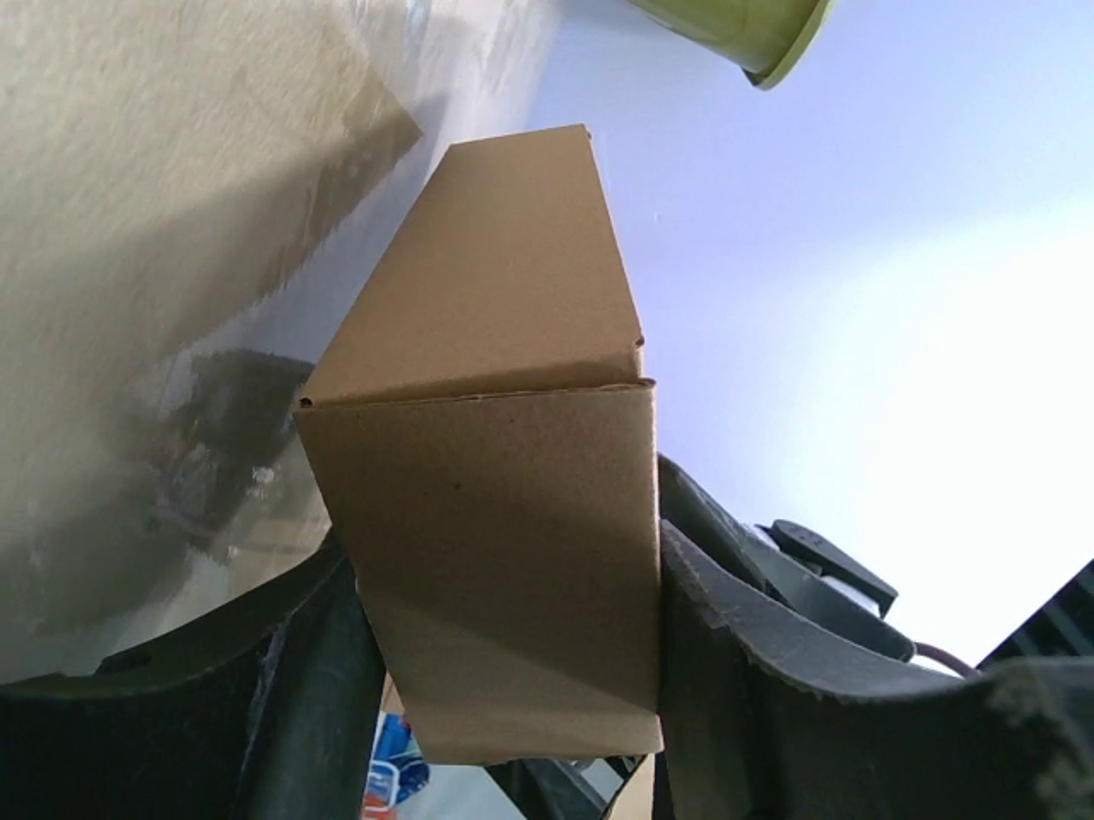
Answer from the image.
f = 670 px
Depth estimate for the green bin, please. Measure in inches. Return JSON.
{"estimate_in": 17.2}
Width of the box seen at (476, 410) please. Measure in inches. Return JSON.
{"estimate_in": 2.0}
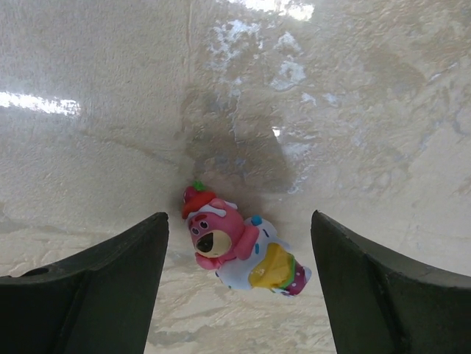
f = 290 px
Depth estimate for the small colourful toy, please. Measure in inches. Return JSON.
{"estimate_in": 5.4}
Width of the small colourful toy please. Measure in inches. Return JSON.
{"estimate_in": 1.5}
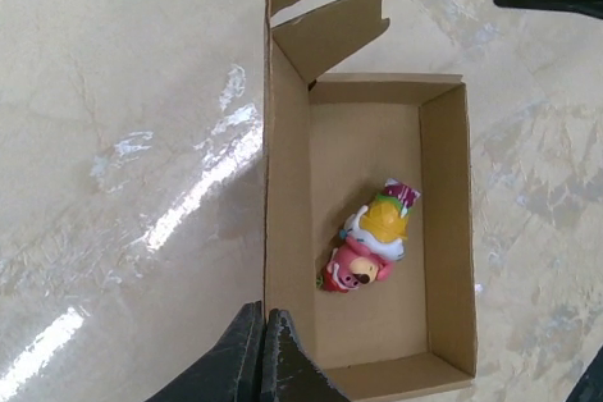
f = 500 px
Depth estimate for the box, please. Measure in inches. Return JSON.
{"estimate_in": 12.9}
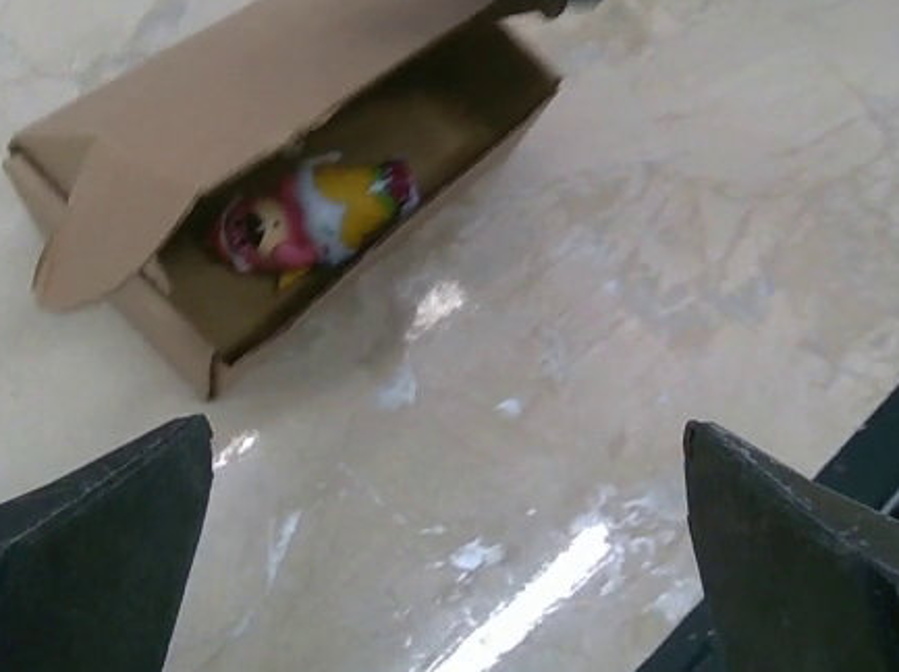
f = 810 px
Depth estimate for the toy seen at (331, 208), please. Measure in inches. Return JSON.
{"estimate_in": 11.5}
